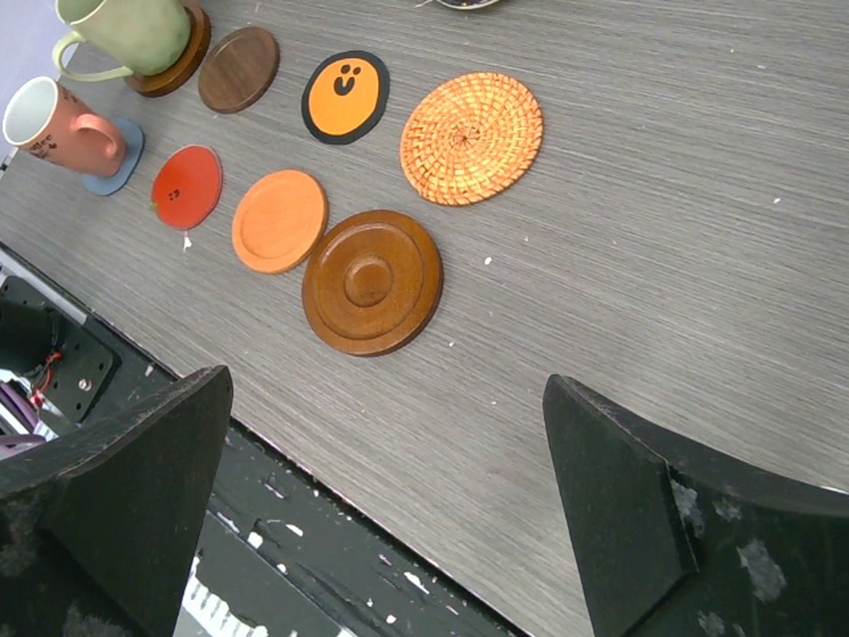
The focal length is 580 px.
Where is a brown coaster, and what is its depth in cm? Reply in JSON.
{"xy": [372, 275], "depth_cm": 42.0}
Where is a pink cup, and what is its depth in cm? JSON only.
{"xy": [52, 125], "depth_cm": 49.2}
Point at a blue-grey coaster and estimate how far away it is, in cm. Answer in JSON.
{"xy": [102, 186], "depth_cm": 57.5}
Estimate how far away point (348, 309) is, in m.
0.418
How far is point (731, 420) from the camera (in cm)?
31.3
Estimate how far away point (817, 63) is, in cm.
34.1
